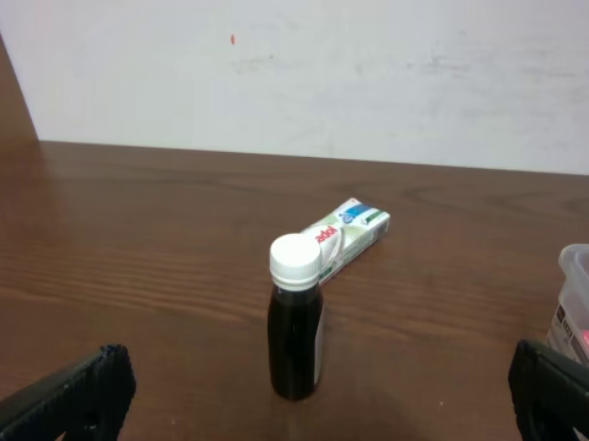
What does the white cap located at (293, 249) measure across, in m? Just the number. 0.029
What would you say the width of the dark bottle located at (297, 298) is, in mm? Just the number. 34
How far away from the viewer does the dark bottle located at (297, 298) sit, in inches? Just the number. 9.2
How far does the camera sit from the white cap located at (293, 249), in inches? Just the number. 9.1
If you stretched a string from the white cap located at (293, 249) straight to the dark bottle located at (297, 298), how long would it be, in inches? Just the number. 1.1
